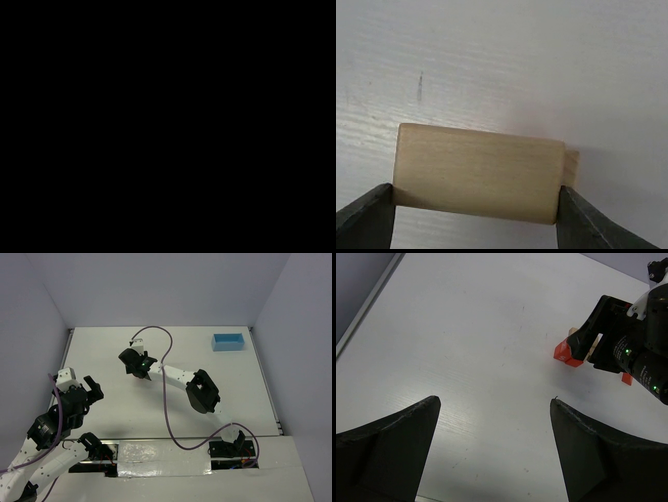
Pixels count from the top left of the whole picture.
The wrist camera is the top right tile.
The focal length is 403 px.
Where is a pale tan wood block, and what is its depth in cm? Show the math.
Position in the image: (479, 173)
Edges: (479, 215), (489, 133)
Span in the image = sqrt((489 - 479)**2 + (215 - 133)**2) = 83 px
Actual span ~ 2.9 cm
Distance = focal length * actual span / span in the image = 403 * 2.9 / 83 = 14.1 cm
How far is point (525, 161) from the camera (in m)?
0.138
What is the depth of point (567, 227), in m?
0.126
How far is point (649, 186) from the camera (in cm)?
22.0
